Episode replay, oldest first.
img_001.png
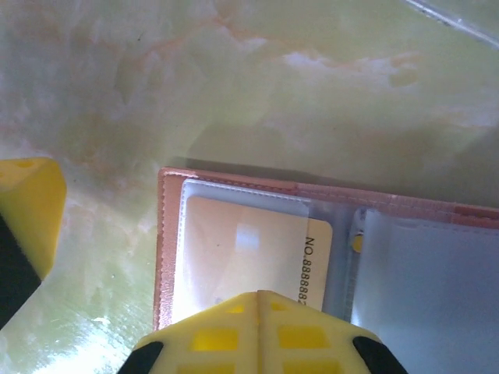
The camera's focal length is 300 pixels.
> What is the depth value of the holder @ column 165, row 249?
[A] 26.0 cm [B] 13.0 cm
[B] 13.0 cm
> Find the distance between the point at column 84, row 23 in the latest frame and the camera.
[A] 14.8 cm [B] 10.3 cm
[A] 14.8 cm
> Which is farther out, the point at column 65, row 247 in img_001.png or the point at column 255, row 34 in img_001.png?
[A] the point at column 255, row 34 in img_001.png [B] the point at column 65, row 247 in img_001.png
[B] the point at column 65, row 247 in img_001.png
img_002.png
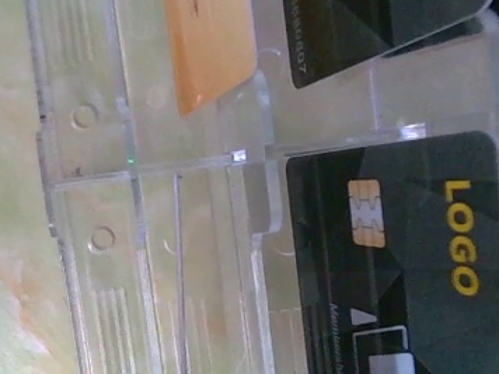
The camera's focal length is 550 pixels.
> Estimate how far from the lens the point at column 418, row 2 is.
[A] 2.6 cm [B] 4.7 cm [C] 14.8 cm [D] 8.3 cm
[D] 8.3 cm
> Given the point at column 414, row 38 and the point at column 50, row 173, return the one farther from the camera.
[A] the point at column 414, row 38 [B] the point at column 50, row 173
[B] the point at column 50, row 173
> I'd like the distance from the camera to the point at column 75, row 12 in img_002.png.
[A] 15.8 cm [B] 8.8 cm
[A] 15.8 cm
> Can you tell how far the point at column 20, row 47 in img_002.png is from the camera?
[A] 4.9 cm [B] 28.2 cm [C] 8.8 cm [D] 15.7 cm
[D] 15.7 cm
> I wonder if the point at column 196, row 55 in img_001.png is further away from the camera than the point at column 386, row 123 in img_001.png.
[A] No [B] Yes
[B] Yes
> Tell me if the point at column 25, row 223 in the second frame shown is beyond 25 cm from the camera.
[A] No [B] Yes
[A] No
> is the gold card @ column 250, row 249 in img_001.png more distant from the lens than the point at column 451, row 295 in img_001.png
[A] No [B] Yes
[B] Yes
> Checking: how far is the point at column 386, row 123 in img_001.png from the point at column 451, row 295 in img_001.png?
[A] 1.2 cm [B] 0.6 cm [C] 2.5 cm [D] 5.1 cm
[D] 5.1 cm
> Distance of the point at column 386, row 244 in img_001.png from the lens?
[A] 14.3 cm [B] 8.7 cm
[B] 8.7 cm
